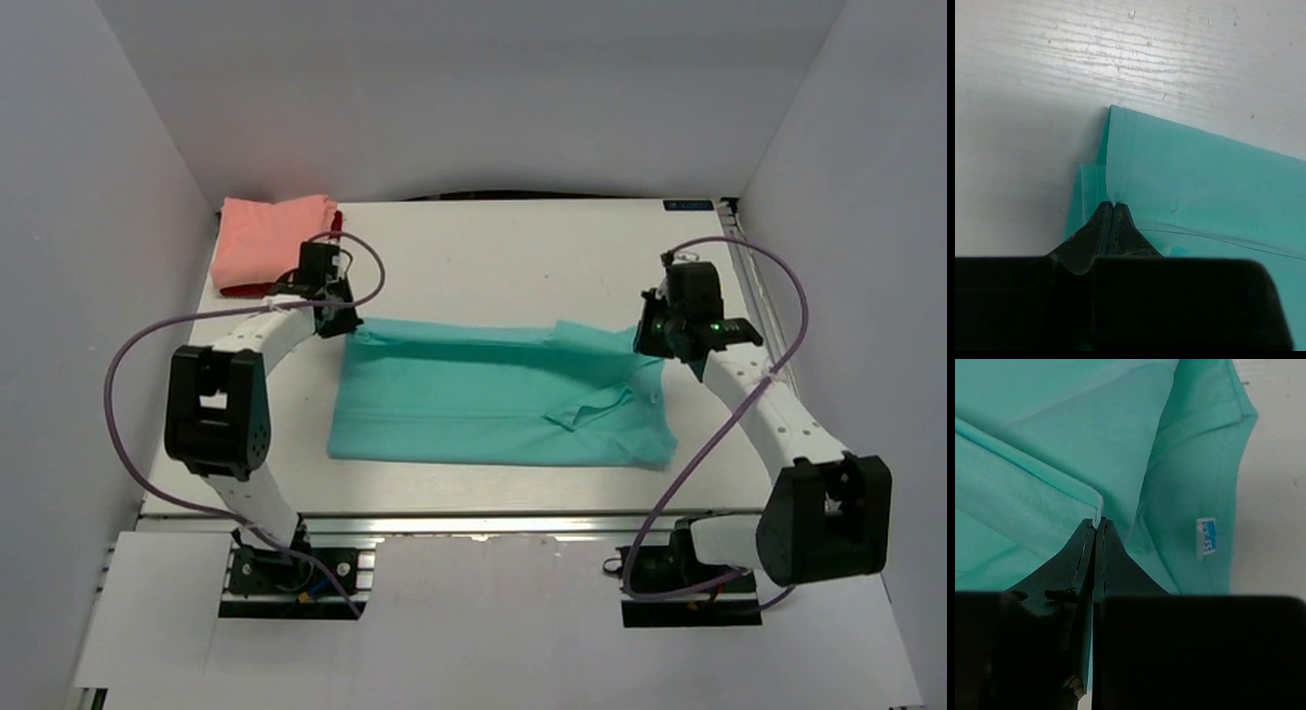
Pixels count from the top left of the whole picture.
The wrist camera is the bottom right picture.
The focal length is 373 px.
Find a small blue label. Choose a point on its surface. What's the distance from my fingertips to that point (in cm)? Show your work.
Where the fingertips would meet: pixel (1097, 529), depth ≈ 14.9 cm
Small blue label: pixel (1208, 535), depth ≈ 26.2 cm
Forward = object depth − fingertip depth = 26.2 − 14.9 = 11.3 cm
Right of the fingertips ≈ 7.3 cm
Down from the fingertips ≈ 1.7 cm
Distance = √(forward² + right² + down²) = √(11.3² + 7.3² + 1.7²) = 13.6 cm
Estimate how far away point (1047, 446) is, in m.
0.233
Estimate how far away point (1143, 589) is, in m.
0.080
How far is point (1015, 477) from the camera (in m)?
0.192
